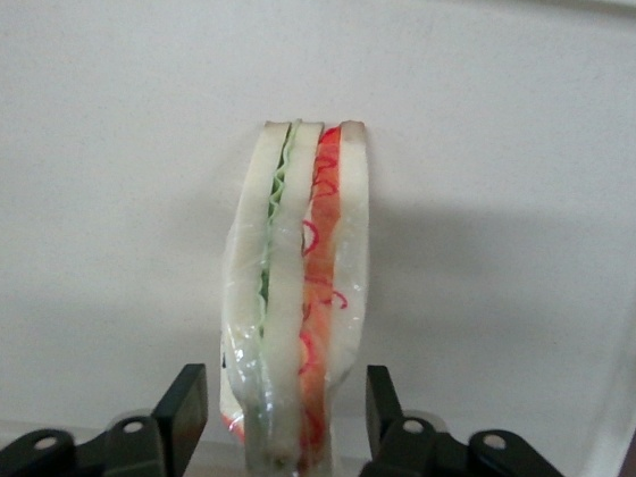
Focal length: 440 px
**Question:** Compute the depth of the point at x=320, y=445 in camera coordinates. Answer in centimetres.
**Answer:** 13.5 centimetres

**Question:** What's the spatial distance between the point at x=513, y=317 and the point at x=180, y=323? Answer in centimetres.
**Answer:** 17.2 centimetres

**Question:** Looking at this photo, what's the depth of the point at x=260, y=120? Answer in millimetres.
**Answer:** 201 millimetres

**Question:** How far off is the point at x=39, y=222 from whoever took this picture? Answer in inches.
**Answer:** 8.4 inches

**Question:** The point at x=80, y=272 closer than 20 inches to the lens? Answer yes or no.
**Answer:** yes

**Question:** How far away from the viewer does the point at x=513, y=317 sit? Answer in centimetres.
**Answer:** 22.4 centimetres

